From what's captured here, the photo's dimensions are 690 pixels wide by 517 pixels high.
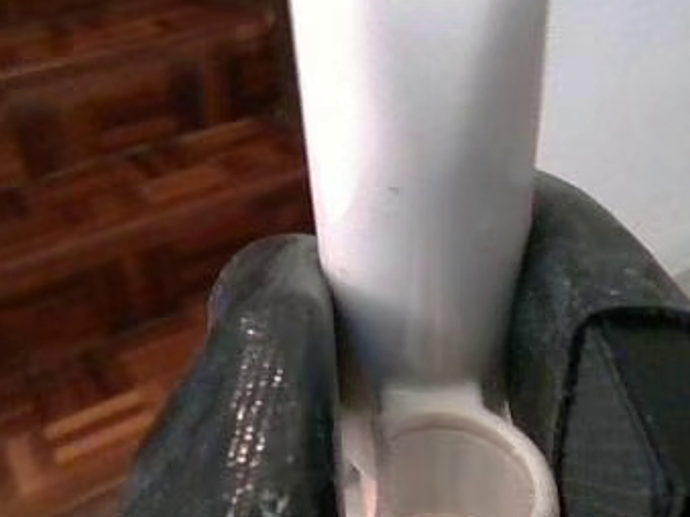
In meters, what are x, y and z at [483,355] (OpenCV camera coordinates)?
(0.013, 0.009, 0.080)

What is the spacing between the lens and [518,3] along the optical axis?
0.066 metres

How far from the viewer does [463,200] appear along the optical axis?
72mm

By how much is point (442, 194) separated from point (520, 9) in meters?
0.016

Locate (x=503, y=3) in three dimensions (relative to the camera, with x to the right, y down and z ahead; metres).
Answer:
(0.012, -0.020, 0.065)

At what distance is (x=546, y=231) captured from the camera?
0.080 m

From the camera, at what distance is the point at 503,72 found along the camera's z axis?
6.8cm

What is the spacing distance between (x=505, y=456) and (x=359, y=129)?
3.2 centimetres

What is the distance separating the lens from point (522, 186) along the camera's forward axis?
76mm

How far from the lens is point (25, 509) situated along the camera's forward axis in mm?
860

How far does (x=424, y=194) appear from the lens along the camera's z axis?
0.071m

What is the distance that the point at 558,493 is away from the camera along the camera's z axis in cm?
7.2

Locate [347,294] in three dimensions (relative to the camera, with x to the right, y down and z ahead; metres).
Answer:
(0.000, 0.003, 0.080)

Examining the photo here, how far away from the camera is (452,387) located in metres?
0.080

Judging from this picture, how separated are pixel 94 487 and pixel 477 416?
0.883 m
